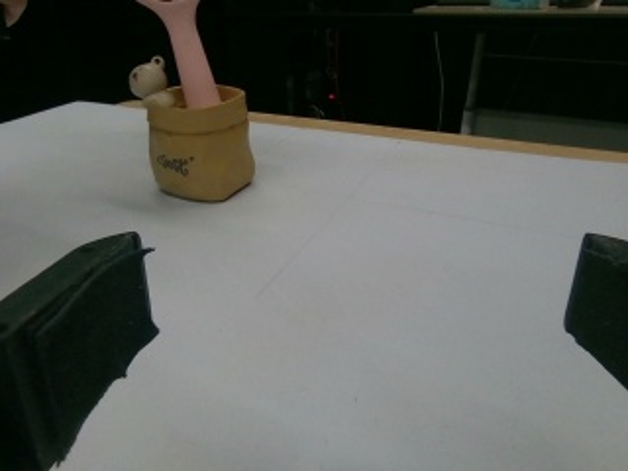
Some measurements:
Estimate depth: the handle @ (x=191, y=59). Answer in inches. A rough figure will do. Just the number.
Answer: 12
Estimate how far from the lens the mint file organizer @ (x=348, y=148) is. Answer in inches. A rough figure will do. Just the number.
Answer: Not found.
